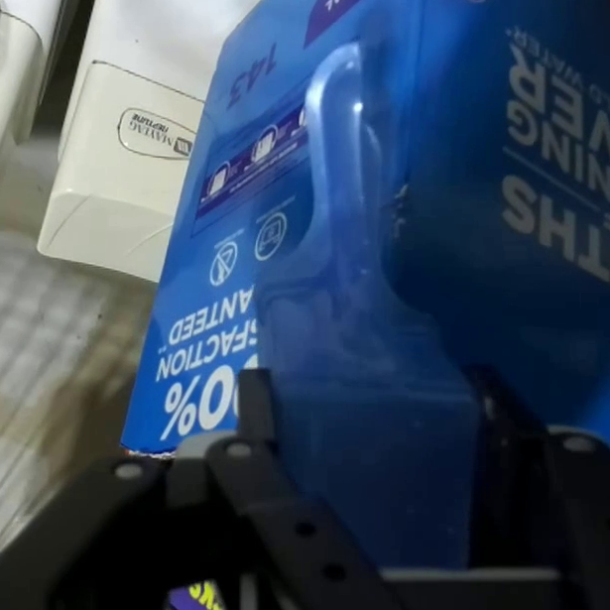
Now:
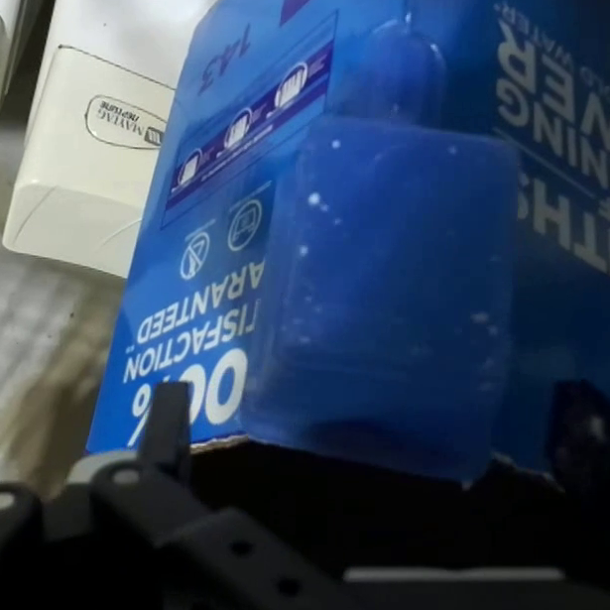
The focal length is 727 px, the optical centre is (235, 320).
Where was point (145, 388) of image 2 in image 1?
[176, 386]
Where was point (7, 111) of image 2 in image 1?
[41, 120]
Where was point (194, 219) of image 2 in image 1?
[223, 229]
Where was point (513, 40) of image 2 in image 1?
[524, 62]
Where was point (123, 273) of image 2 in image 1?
[154, 277]
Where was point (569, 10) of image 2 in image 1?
[579, 30]
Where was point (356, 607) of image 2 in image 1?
on the gripper
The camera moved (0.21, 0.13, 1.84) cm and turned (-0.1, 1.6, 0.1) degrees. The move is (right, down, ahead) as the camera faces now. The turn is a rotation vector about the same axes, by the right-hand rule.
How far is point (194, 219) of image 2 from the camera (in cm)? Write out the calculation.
Match in image 1: (223, 229)
Lens distortion: small
Without the rotation = (223, 229) rotated by (0.1, -1.6, -0.1) degrees = (203, 228)
Shift in x = 203 − 194 = 9 px, too small to triangulate
Depth ≈ 27.6 cm
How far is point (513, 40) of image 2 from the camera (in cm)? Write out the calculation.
Match in image 1: (524, 62)
Lens distortion: small
Without the rotation = (524, 62) rotated by (0.1, -1.6, -0.1) degrees = (500, 63)
Shift in y = 63 − 40 = 23 px
Pixels from centre = 63 − 320 = -257 px
Depth = (focal length × move down − pixels from centre × move ahead) ÷ shift = (727 × 0.13 − (-257) × 1.84) ÷ 23 = (94.51 − (-472.88)) ÷ 23 = 567.39 ÷ 23 = 24.7 cm
